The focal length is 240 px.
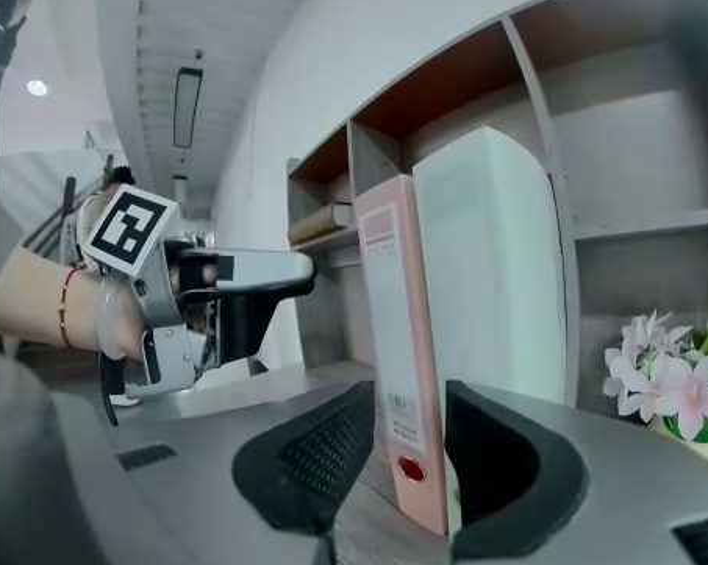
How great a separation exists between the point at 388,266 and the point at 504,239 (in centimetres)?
8.4

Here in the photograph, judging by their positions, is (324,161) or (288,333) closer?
(324,161)

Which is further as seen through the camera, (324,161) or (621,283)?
(324,161)

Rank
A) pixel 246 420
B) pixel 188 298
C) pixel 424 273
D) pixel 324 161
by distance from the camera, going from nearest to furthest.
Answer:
pixel 246 420 < pixel 424 273 < pixel 188 298 < pixel 324 161

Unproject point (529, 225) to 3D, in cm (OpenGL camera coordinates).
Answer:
(9.6, 3.2, -10.6)

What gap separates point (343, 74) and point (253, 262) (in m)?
0.808

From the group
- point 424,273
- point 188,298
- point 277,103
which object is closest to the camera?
point 424,273

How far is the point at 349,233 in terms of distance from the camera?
0.427m

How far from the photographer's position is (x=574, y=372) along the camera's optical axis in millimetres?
154

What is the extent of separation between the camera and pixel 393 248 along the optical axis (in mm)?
159

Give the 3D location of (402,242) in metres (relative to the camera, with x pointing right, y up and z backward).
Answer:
(0.031, 0.026, -0.151)

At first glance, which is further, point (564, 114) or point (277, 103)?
point (277, 103)

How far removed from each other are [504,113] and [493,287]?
0.366 meters

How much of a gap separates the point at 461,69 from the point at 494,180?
317mm

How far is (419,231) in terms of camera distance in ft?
0.472

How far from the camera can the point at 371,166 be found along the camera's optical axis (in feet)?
1.368

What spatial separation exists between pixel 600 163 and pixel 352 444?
0.398 m

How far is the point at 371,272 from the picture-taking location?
0.182 meters

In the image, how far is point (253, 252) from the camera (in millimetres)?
177

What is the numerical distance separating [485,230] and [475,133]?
5.0 cm

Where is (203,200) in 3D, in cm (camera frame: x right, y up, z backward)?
(-277.2, 142.2, -399.2)

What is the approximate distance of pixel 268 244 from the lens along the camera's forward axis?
1297 millimetres

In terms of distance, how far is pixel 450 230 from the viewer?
117 millimetres
